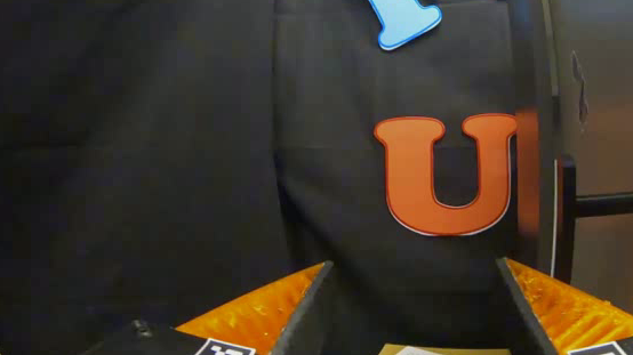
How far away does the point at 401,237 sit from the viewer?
848 millimetres

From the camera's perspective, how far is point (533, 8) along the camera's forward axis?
0.833 ft

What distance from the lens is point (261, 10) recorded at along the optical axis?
820 millimetres

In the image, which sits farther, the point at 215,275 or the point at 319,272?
the point at 215,275

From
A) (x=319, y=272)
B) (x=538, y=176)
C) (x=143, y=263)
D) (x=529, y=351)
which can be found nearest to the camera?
(x=529, y=351)

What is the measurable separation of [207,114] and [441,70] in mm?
544

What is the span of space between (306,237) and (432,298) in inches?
14.03

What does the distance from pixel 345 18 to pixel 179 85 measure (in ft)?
1.482

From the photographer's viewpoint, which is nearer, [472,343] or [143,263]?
[143,263]

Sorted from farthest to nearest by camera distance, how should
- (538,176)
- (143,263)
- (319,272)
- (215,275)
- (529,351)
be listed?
(215,275) → (143,263) → (538,176) → (319,272) → (529,351)

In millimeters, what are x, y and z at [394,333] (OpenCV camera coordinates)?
(174, 493, 909)

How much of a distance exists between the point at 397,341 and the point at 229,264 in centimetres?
50.1

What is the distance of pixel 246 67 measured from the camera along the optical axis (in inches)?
31.98

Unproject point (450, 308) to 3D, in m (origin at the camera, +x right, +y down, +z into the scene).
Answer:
(0.306, 0.392, 0.833)

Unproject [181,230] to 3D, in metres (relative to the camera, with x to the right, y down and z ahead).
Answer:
(-0.289, 0.132, 0.730)

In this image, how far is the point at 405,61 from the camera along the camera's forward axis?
80.2 centimetres

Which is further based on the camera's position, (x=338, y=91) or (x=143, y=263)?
(x=338, y=91)

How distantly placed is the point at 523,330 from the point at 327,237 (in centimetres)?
83.7

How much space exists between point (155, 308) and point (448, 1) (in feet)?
3.382

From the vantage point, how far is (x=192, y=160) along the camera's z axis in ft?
2.441

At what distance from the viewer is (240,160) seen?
2.701 ft

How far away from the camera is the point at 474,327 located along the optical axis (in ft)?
2.687

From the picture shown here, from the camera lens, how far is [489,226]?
0.759m
